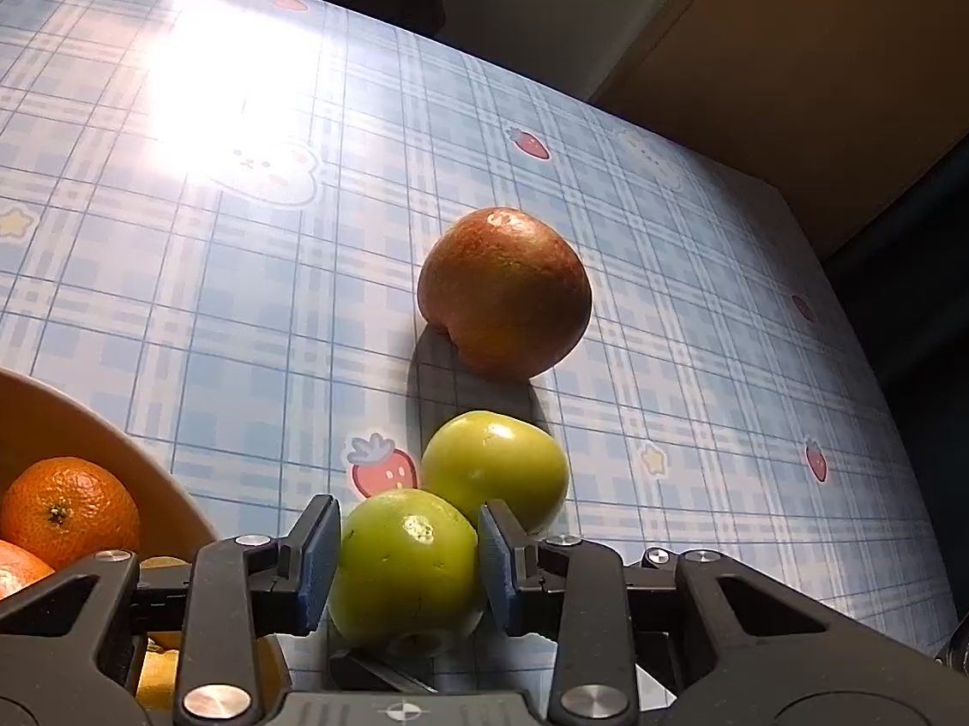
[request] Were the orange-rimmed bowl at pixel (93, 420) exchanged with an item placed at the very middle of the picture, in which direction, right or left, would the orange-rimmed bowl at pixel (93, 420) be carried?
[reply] right
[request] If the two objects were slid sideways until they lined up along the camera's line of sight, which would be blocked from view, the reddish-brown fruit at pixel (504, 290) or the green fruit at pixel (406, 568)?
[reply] the reddish-brown fruit
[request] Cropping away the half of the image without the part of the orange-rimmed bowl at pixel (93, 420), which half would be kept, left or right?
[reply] left
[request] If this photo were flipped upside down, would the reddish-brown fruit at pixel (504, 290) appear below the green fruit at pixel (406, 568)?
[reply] yes
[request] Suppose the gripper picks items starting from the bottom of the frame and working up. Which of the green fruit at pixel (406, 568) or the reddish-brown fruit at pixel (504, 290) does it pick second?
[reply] the reddish-brown fruit
